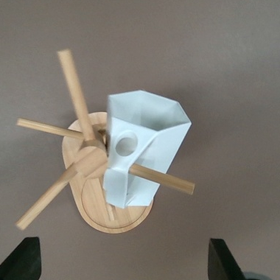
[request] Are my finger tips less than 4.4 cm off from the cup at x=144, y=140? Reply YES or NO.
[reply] NO
